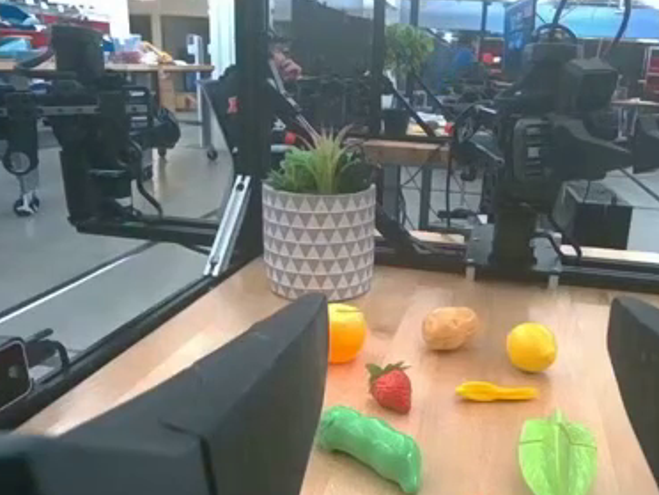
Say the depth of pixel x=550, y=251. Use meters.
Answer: 0.76 m
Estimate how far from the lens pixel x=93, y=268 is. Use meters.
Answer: 3.23 m
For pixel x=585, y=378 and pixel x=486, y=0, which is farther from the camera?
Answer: pixel x=486, y=0
